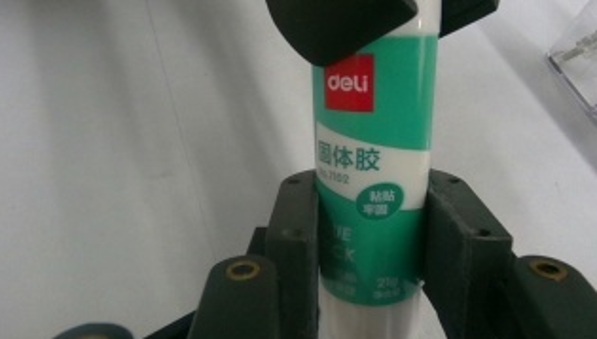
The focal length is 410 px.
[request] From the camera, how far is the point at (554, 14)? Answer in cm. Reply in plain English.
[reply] The z-distance from the camera to the point at (554, 14) is 24.0 cm.
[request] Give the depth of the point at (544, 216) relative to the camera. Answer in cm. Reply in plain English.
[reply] From the lens, the point at (544, 216) is about 16.0 cm away.
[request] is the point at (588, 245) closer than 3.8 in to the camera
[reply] No.
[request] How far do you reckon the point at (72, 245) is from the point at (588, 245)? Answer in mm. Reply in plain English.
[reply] The vector from the point at (72, 245) to the point at (588, 245) has a length of 189 mm.
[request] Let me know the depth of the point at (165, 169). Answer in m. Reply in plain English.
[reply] The estimated depth of the point at (165, 169) from the camera is 0.152 m.
